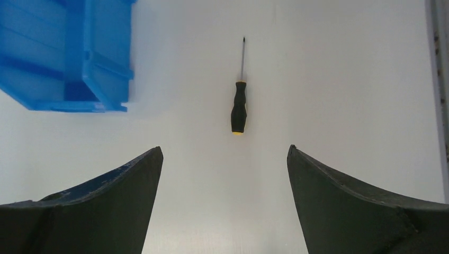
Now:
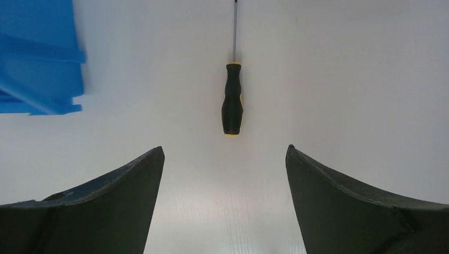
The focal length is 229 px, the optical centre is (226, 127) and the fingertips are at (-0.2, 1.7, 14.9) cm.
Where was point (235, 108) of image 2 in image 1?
[240, 112]
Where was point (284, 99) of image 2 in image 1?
[278, 108]
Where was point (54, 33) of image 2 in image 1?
[118, 56]
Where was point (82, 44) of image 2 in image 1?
[133, 65]
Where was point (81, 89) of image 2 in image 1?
[127, 98]
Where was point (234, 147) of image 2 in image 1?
[240, 146]
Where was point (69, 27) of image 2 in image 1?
[126, 53]
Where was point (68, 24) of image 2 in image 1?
[126, 51]
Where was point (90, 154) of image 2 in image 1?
[127, 148]
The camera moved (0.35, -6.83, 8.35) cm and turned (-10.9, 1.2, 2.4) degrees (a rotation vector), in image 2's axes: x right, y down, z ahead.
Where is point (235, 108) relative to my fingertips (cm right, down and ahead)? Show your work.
Match in image 1: (240, 112)
Lens distortion: small
With the camera's turn undone = (240, 112) rotated by (10.9, -1.2, -2.4) degrees = (234, 67)
Shift in y = 67 − 108 = -41 px
Pixels from centre = 67 − 127 = -60 px
Depth = (focal length × move down − pixels from centre × move ahead) ÷ shift = (229 × (-6.83) − (-60) × 8.35) ÷ (-41) = (-1564.07 − (-501)) ÷ (-41) = -1063.07 ÷ (-41) = 25.9 cm
Right of the camera = (x − centre x) × depth ÷ focal length = (235 − 226) × 25.9 ÷ 229 = 1.0 cm
Down from the camera = (y − centre y) × depth ÷ focal length = (108 − 127) × 25.9 ÷ 229 = -2.1 cm
From the fingertips = (right, down, depth) − fingertips = (1.0, -2.1, 25.9) − (-0.2, 1.7, 14.9) = (1.2, -3.8, 11.0) cm
If I closed now, would that point be between the fingertips? no
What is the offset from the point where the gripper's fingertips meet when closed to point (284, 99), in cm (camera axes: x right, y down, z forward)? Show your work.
Match in image 1: (278, 108)
Lens distortion: small
With the camera's turn undone = (278, 108) rotated by (10.9, -1.2, -2.4) degrees = (273, 61)
Shift in y = 61 − 99 = -38 px
Pixels from centre = 61 − 127 = -66 px
Depth = (focal length × move down − pixels from centre × move ahead) ÷ shift = (229 × (-6.83) − (-66) × 8.35) ÷ (-38) = (-1564.07 − (-551.1)) ÷ (-38) = -1012.97 ÷ (-38) = 26.7 cm
Right of the camera = (x − centre x) × depth ÷ focal length = (284 − 226) × 26.7 ÷ 229 = 6.8 cm
Down from the camera = (y − centre y) × depth ÷ focal length = (99 − 127) × 26.7 ÷ 229 = -3.3 cm
From the fingertips = (right, down, depth) − fingertips = (6.8, -3.3, 26.7) − (-0.2, 1.7, 14.9) = (7.0, -5.0, 11.8) cm
If I closed now, would that point be between the fingertips? no
